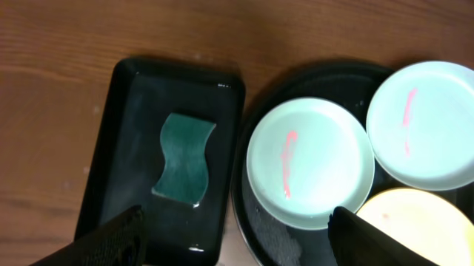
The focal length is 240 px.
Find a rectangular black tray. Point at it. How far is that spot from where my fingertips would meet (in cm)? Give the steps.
Where the fingertips would meet: at (236, 218), depth ≈ 9.5 cm
Rectangular black tray: at (157, 89), depth ≈ 37.2 cm
Forward = object depth - fingertip depth = 37.2 - 9.5 = 27.7 cm
Right of the fingertips ≈ -12.5 cm
Down from the fingertips ≈ -10.3 cm
Total distance = √(forward² + right² + down²) = √(27.7² + (-12.5)² + (-10.3)²) = 32.1 cm
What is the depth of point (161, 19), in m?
0.389
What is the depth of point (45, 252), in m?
0.336
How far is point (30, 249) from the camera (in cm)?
33.6
